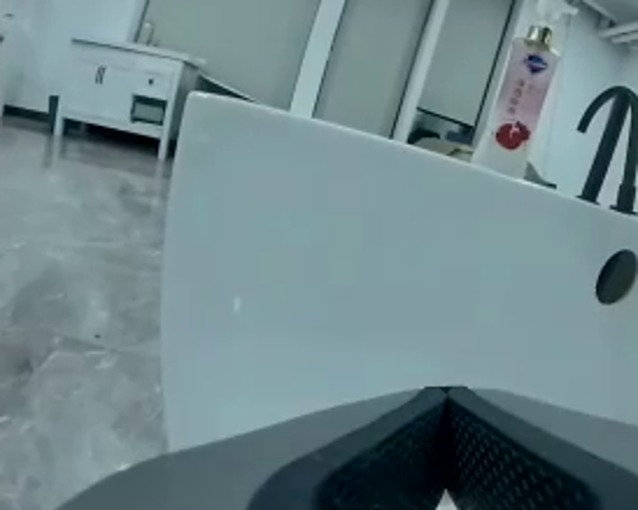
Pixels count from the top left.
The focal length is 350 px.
Q1. Straight-line distance, the point at 373,292 to pixel 343,110 in m?
A1. 3.26 m

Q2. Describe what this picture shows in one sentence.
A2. A gripper's dark jaws are in front of a large glossy white basin or tub with a pump bottle and a black faucet along its rim, and a white cabinet stands on a grey marbled floor in the background.

Q3. So how far away from us is the point at 373,292 in this picture in m?
A3. 0.47 m

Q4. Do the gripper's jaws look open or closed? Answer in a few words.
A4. They look closed.

Q5. Is the camera closer to pixel 224,73 than to pixel 150,255? Return a boolean.
A5. false

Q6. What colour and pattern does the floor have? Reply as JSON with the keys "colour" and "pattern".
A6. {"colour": "grey", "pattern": "marbled"}

